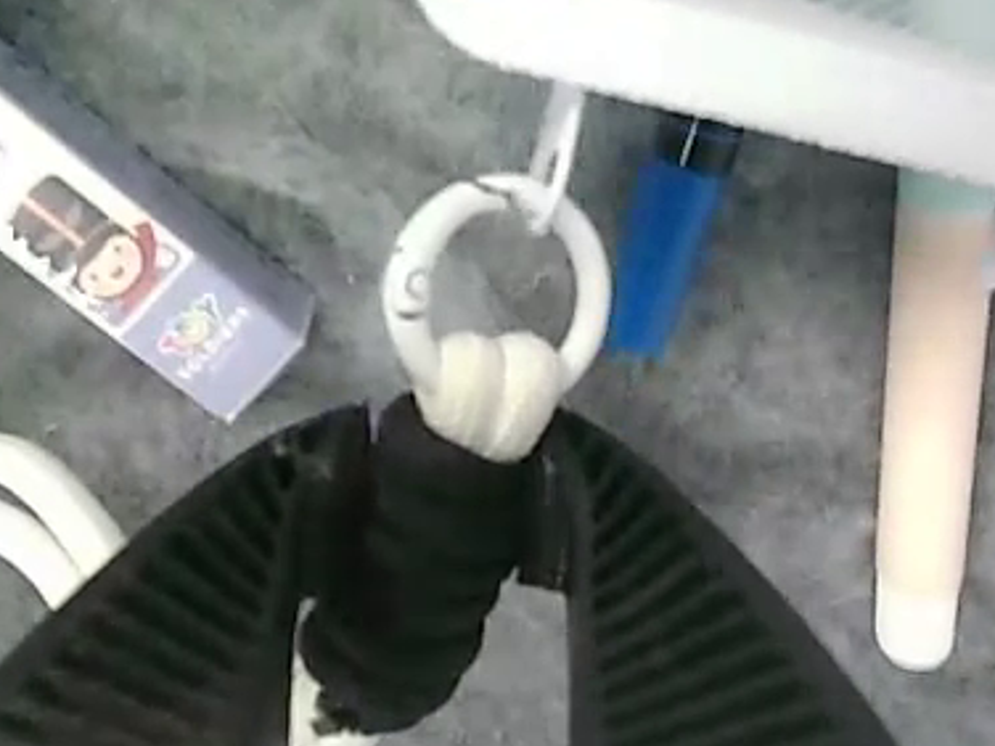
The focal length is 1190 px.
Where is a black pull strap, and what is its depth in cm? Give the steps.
Location: (414, 583)
Edge pixels: (349, 552), (493, 605)
Span in pixels = sqrt((493 - 349)^2 + (605 - 552)^2) = 153 px
Actual span: about 1.7 cm
Distance = focal length * actual span / span in pixels = 1190 * 1.7 / 153 = 13.2 cm
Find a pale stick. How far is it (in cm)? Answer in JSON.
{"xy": [932, 464], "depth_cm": 16.3}
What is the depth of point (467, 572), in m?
0.127
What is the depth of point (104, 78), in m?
0.150
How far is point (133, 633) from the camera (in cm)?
9.5
